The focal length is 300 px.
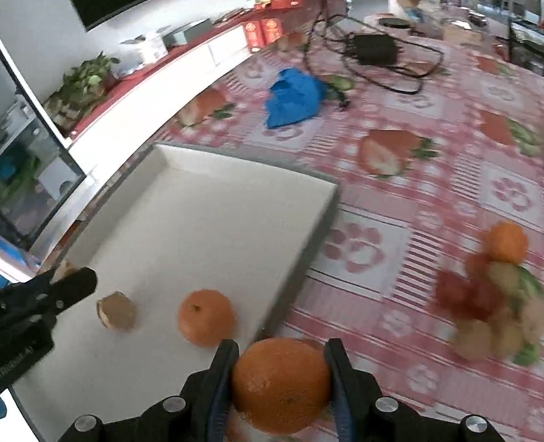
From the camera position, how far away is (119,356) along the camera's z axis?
193 mm

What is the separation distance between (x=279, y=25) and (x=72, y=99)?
4.721 feet

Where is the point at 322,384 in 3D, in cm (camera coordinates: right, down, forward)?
(1.7, 5.3, 8.8)

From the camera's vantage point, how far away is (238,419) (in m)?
0.156

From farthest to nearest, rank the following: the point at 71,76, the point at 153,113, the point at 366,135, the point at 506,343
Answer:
the point at 153,113, the point at 71,76, the point at 366,135, the point at 506,343

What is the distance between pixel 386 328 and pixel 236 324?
3.95 inches

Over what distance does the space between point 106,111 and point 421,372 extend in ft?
5.435

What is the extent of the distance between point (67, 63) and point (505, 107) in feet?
6.108

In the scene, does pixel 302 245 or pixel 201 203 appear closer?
pixel 302 245

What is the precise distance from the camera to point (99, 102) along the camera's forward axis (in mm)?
1365

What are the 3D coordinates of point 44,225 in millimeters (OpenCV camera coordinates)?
(-1151, -31, 1211)

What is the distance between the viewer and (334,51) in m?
0.483

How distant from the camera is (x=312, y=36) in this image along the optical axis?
1.691ft

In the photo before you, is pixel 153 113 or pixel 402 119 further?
pixel 153 113

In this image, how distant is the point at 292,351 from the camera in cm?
9.3

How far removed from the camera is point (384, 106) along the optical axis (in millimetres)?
334

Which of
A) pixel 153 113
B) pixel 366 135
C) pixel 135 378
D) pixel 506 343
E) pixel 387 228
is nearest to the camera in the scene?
pixel 506 343

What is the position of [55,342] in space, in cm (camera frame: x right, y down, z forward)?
(-20.6, 10.3, 21.3)

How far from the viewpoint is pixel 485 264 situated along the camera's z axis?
0.608 ft

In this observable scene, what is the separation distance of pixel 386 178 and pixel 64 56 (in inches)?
70.69

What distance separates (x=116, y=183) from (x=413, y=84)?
39.8 centimetres

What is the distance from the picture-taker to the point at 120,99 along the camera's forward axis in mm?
1380
